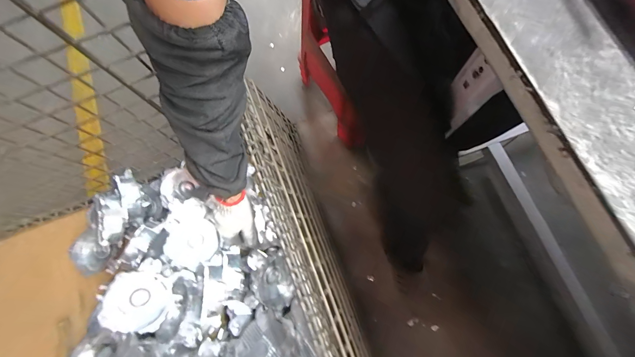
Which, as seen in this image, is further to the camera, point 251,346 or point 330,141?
point 330,141

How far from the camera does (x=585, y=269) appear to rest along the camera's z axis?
974mm

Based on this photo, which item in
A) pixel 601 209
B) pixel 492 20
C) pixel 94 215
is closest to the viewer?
pixel 601 209

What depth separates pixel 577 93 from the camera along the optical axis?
173mm

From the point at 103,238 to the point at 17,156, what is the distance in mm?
231

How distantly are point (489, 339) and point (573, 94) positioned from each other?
844 millimetres

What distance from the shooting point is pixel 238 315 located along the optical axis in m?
0.679

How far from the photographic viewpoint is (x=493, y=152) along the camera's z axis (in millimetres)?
876

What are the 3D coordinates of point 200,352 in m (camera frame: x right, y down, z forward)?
(-0.250, 0.373, 0.581)

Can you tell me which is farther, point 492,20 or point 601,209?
point 492,20

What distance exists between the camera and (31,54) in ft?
1.220

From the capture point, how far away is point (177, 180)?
824 mm

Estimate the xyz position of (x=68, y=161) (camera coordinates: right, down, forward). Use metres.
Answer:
(-0.576, -0.039, 0.628)

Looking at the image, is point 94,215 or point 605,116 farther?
point 94,215

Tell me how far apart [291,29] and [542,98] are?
117.2cm

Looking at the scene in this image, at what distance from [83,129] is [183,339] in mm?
480

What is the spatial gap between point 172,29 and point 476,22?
26.6cm

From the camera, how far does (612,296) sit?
0.876m

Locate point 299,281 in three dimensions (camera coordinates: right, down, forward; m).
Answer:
(-0.028, 0.161, 0.425)

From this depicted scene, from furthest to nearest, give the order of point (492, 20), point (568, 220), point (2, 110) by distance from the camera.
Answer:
point (568, 220) > point (2, 110) > point (492, 20)

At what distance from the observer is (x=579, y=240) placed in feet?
3.407

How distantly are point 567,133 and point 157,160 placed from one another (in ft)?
2.727

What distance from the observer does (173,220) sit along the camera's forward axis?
2.418ft
